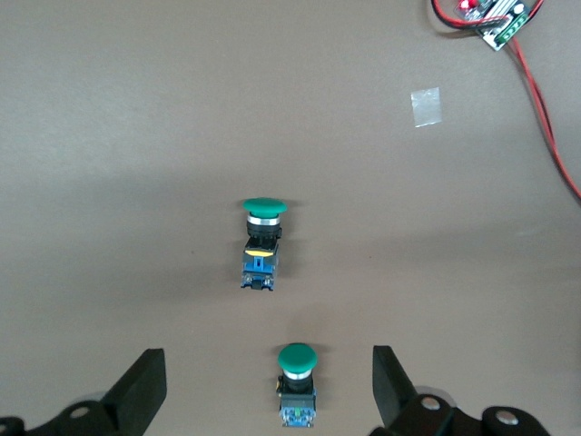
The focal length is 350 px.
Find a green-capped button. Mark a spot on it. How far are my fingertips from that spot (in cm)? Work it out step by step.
Where the fingertips would meet: pixel (271, 355), depth ≈ 16.4 cm
Green-capped button: pixel (297, 358), depth ≈ 34.3 cm
Forward = object depth - fingertip depth = 34.3 - 16.4 = 17.9 cm
Right of the fingertips ≈ 1.4 cm
Down from the fingertips ≈ 7.1 cm
Distance = √(forward² + right² + down²) = √(17.9² + 1.4² + 7.1²) = 19.3 cm
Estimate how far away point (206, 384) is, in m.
0.377
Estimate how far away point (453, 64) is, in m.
0.293
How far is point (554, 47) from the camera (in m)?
0.288
